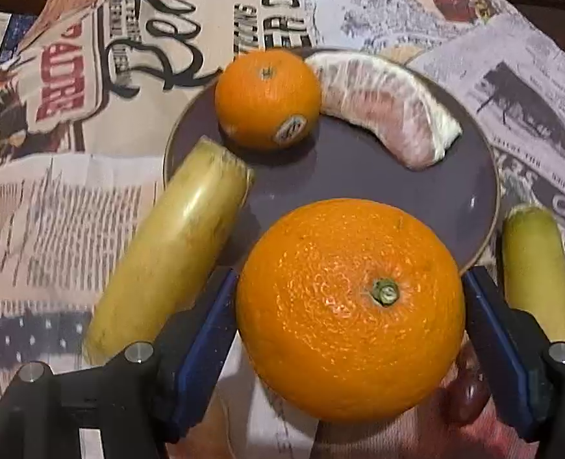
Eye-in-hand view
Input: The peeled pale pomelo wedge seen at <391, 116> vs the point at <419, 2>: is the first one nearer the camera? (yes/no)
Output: Yes.
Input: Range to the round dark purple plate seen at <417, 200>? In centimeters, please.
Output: Close to 22.0cm.
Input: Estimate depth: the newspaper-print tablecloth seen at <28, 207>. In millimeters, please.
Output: Close to 199mm.
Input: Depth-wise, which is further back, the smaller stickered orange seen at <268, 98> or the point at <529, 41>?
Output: Probably the point at <529, 41>.
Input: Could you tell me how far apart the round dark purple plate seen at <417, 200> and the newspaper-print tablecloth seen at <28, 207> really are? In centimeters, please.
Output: I get 22.8cm.
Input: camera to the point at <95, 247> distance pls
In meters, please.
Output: It's roughly 0.194m from the lens.
